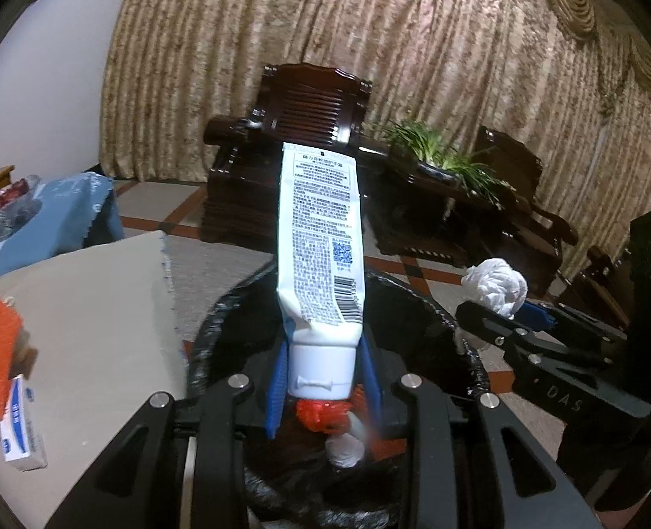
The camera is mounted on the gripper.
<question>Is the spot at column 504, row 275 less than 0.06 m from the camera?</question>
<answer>No</answer>
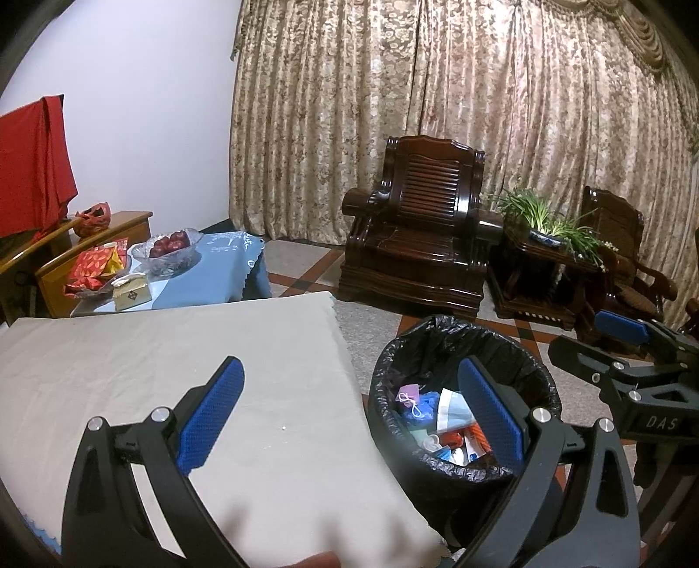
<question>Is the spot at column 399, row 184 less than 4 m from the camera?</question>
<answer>Yes</answer>
